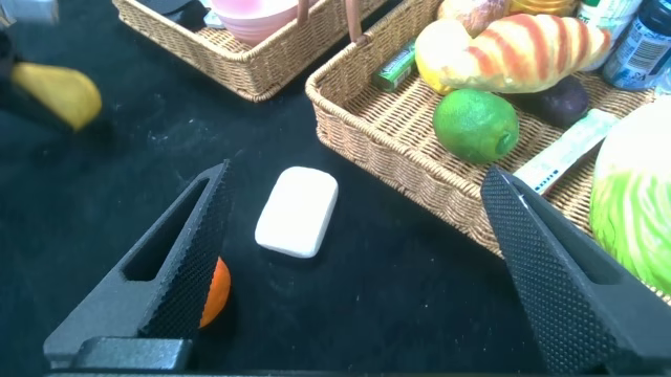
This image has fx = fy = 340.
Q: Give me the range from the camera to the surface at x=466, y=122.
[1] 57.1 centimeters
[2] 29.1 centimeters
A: 2
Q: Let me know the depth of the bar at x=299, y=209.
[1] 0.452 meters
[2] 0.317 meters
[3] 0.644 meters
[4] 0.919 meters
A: 2
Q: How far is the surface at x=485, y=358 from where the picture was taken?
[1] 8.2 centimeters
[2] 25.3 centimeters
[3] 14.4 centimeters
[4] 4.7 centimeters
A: 2
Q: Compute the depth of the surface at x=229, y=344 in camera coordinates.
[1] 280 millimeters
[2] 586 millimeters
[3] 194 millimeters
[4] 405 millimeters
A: 1
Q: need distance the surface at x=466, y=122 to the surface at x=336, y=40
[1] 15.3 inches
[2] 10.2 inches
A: 2
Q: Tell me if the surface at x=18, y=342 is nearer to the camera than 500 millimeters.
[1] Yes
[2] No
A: 1
